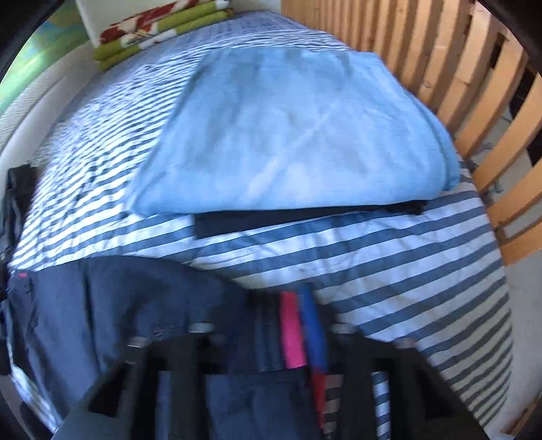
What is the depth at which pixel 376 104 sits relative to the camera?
0.470ft

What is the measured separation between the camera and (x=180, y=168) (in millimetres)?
136

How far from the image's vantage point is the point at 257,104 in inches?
6.05

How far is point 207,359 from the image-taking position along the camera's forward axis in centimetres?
6.3

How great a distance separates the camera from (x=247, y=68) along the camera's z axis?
17.7 centimetres

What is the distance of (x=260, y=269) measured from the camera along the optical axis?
15.3cm

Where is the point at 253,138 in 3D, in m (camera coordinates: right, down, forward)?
(-0.013, -0.071, 0.139)

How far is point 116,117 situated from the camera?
0.278 m

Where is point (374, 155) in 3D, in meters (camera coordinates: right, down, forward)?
(0.072, -0.057, 0.126)

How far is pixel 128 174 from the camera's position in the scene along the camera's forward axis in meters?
0.206

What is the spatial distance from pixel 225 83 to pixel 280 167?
0.128 meters

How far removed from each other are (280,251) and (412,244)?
0.348 feet

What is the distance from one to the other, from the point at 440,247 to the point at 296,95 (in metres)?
0.180

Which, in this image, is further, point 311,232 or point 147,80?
point 147,80

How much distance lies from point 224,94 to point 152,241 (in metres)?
0.153

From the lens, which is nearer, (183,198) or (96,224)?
(183,198)

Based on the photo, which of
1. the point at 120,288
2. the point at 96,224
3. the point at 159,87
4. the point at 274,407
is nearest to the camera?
the point at 274,407

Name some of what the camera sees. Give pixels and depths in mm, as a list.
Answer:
- folded light blue cloth (287, 134): 137 mm
